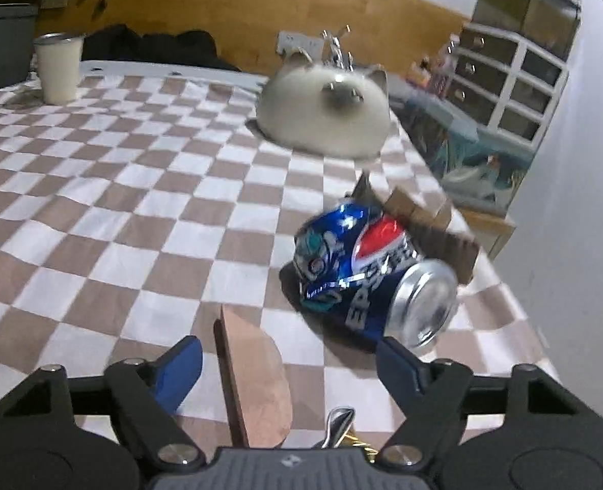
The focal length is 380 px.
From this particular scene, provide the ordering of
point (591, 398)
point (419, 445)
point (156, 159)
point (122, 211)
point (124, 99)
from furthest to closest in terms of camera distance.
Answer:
point (591, 398) → point (124, 99) → point (156, 159) → point (122, 211) → point (419, 445)

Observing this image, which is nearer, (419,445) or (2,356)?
(419,445)

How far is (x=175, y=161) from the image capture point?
0.360 meters

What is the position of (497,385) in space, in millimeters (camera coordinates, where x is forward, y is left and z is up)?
(84, -50, -36)

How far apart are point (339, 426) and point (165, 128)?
1.267 feet

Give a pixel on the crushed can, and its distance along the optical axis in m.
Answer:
[367, 276], 0.214 m

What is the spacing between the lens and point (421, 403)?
0.078m

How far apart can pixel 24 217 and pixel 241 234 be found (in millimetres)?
178

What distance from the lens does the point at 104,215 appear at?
267 mm

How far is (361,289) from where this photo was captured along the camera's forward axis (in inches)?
8.30

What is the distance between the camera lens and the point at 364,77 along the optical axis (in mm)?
436

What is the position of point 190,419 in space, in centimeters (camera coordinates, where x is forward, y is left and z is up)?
(15.8, 5.1, -8.1)

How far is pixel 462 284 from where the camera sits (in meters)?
0.252

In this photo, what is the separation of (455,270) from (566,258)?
2.670 feet

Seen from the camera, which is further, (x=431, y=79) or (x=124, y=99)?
(x=431, y=79)

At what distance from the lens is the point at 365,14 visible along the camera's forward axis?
119.4cm

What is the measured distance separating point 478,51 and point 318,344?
106.3 centimetres

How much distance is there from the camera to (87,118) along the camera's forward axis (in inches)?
16.34
